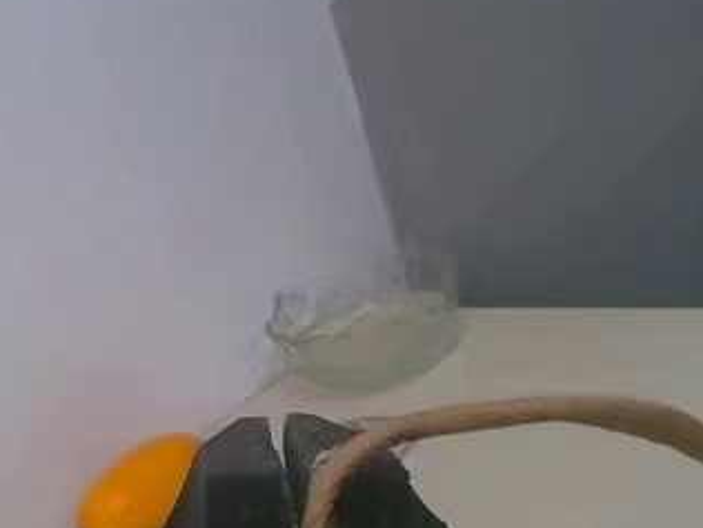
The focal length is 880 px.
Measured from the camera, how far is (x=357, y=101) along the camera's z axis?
91.3cm

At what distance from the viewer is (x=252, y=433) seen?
0.08 m

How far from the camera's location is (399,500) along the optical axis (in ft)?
0.24

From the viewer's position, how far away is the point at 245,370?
0.80 m

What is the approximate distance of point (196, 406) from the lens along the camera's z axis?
0.76 m
